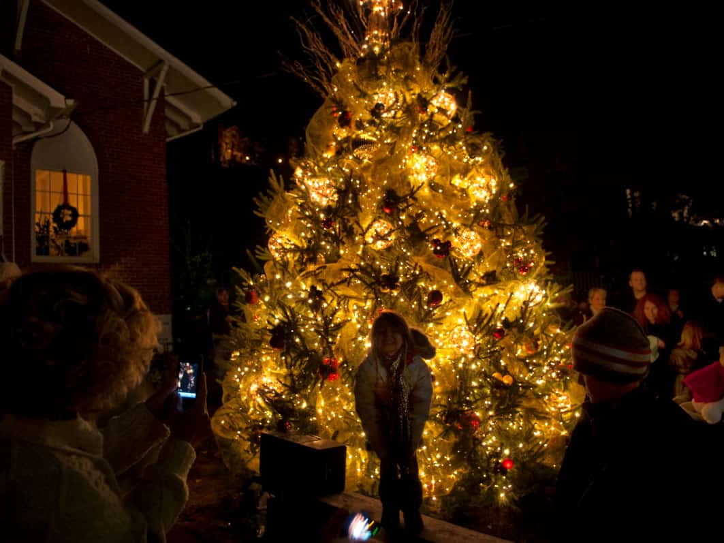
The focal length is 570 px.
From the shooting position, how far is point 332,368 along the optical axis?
573 centimetres

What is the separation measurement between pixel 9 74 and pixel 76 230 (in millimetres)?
3638

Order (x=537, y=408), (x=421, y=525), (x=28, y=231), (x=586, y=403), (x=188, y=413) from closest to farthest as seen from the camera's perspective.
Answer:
(x=188, y=413), (x=586, y=403), (x=421, y=525), (x=537, y=408), (x=28, y=231)

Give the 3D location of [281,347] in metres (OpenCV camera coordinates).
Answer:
(-0.83, 0.79, 5.86)

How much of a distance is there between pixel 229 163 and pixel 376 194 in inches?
1205

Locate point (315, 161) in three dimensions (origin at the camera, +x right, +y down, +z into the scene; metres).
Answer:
(-0.52, -1.23, 6.32)

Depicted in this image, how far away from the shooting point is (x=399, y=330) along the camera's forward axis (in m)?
4.68

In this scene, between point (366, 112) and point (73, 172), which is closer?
point (366, 112)

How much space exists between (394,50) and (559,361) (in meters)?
3.79

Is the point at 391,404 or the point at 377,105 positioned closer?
the point at 391,404

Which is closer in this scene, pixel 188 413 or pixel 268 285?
pixel 188 413

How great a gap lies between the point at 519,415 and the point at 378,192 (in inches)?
106

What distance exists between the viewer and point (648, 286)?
15795 millimetres

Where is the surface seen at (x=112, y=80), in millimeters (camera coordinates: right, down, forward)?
(-6023, -4613, 13850)

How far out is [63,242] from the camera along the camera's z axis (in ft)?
43.2

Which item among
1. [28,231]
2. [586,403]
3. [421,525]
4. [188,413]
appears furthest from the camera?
[28,231]

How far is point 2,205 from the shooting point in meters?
11.4

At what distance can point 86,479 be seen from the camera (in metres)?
1.47

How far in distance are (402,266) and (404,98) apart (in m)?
1.88

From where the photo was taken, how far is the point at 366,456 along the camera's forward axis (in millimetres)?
5825

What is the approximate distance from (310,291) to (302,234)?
73cm

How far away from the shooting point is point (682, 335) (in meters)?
5.96

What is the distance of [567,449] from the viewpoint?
2.29 metres
